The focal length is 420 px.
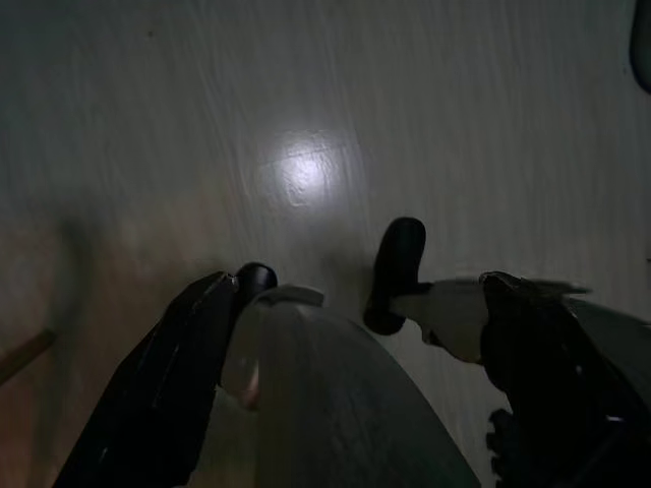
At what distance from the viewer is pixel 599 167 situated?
0.708 m

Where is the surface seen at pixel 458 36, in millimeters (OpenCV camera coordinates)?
(197, -314, 630)

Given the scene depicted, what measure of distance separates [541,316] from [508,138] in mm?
659

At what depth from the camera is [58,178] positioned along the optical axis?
55.1 centimetres

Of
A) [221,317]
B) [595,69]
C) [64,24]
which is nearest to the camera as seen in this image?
[221,317]

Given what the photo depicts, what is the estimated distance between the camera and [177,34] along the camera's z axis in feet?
1.817

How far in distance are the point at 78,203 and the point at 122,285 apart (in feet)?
0.406

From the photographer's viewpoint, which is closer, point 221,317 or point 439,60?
point 221,317

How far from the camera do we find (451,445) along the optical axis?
0.098 meters

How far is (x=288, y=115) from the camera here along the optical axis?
595 millimetres

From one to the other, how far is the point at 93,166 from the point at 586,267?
80.1 cm

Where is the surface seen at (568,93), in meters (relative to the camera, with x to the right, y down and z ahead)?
(0.393, -0.245, 0.679)

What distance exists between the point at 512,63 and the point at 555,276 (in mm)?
362

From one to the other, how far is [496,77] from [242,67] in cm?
39.2

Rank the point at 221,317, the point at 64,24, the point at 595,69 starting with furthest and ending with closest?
the point at 595,69 → the point at 64,24 → the point at 221,317

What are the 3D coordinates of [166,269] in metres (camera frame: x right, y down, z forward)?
(-0.228, 0.039, 0.583)

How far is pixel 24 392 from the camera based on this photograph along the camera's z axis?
22.03 inches

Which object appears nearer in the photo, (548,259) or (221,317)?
(221,317)

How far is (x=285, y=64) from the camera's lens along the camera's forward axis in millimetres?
586

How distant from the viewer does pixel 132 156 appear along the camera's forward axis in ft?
1.845

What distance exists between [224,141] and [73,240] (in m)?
0.244

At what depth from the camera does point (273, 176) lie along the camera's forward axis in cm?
60.1

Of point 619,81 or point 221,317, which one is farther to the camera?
point 619,81
